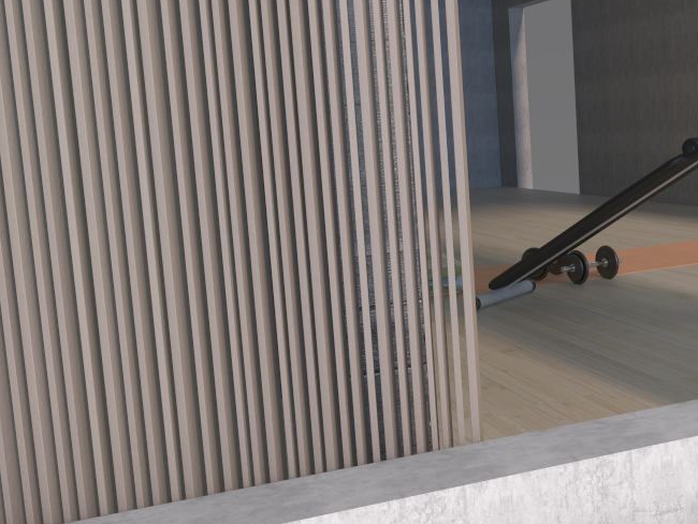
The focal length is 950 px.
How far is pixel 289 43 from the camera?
1.69 metres

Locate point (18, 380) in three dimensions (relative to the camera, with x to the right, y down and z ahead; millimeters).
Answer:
(-541, 194, 1626)

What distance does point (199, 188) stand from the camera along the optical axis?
5.46 feet

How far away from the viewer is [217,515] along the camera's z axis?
63.7 inches

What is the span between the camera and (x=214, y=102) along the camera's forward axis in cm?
165

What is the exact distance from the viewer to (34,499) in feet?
5.46

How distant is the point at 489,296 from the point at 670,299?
0.82 metres

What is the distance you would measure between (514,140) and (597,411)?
8.42 metres

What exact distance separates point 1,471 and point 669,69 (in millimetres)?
7320

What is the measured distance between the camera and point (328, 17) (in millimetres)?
1689

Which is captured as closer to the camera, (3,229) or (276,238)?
(3,229)

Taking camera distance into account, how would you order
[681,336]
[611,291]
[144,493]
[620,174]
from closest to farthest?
[144,493], [681,336], [611,291], [620,174]

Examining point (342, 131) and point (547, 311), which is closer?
point (342, 131)

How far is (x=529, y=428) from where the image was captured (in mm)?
2677

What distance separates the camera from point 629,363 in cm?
325

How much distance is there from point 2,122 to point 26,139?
0.04 meters

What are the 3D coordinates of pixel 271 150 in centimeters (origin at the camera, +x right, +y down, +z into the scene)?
(-14, -20, 172)

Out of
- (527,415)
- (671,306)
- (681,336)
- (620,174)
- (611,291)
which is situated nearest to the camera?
(527,415)

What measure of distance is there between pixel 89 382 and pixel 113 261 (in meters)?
0.21

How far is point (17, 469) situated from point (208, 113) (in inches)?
26.9

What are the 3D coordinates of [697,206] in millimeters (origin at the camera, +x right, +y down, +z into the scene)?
(2897, -458, 7711)

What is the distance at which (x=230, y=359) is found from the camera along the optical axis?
5.76ft

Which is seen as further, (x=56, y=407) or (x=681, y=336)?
(x=681, y=336)
